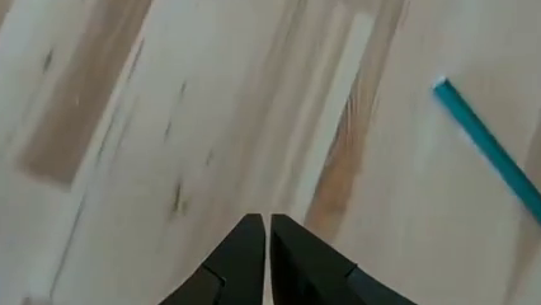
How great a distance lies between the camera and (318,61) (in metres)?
0.178

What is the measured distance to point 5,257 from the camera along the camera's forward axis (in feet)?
0.455

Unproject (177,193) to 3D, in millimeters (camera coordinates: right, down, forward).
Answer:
(-37, 16, 158)

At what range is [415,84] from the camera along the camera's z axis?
0.192m

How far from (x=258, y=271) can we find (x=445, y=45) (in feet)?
0.541

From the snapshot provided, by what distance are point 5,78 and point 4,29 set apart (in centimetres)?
1.8

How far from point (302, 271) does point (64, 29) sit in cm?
13.0

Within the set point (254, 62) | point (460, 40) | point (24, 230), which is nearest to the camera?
point (24, 230)

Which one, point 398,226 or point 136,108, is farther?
point 398,226

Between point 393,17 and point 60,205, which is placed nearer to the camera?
point 60,205

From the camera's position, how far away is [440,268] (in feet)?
0.627

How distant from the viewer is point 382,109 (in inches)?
7.33

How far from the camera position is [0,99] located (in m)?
0.141

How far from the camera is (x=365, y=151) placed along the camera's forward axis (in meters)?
0.183

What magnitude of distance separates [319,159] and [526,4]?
0.436 ft

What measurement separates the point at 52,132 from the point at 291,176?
3.71 inches

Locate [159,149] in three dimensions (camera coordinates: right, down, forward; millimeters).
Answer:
(-43, -1, 157)

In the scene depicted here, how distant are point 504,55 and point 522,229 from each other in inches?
3.29

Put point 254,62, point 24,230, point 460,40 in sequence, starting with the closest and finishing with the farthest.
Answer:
point 24,230 < point 254,62 < point 460,40

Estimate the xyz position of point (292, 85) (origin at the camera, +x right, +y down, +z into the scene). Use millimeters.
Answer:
(9, -28, 174)

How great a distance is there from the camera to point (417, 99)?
0.628ft

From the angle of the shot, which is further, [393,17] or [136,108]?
[393,17]

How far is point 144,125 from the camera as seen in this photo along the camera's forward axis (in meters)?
0.155
